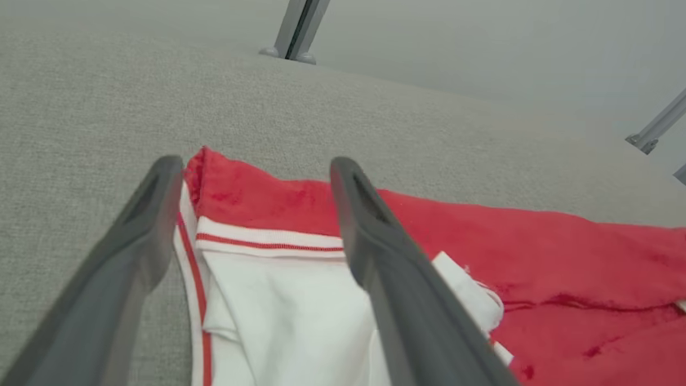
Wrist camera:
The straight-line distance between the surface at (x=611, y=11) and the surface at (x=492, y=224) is 82.8 cm.
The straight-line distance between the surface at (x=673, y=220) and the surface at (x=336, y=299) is 41.9 cm.
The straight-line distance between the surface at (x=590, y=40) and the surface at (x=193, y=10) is 83.3 cm.
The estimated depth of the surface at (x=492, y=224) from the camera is 29.9 cm.
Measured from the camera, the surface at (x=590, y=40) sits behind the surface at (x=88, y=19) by 36.5 cm.
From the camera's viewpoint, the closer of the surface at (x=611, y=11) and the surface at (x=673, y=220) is the surface at (x=673, y=220).
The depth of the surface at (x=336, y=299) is 19.9 cm.
